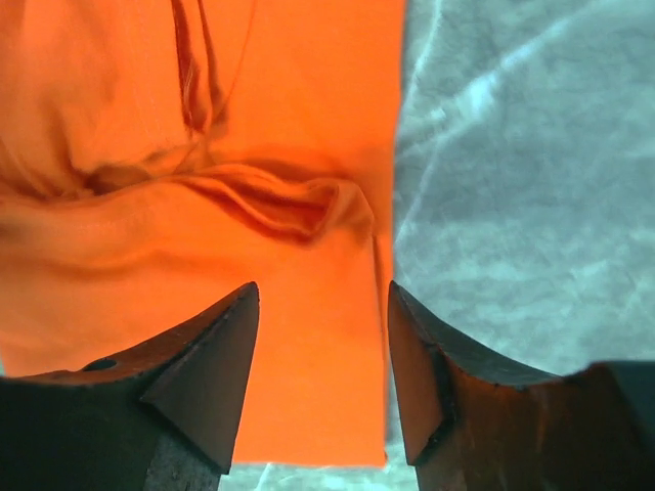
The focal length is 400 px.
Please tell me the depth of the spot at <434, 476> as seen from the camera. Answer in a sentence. Its depth is about 8.0 cm.
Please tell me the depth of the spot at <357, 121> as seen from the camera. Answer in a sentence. Its depth is about 16.5 cm.
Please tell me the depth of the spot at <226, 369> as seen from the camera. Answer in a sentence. Its depth is about 10.8 cm.
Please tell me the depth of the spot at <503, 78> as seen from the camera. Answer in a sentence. Its depth is about 16.0 cm.
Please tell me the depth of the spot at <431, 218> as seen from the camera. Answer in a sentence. Its depth is about 18.9 cm.
